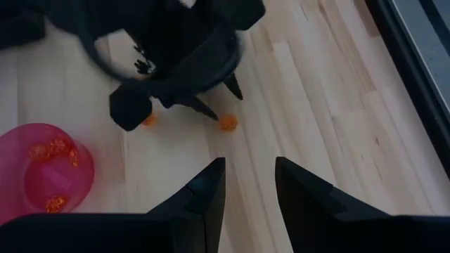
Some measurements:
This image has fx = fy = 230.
### With pixel x increasing to the right, is the image centre's x minus the pink bowl at (46, 161)'s x-coordinate positive or negative?
positive

### Which direction of camera yaw, left or right, would take the pink bowl at (46, 161) farther from the middle of the image?
right

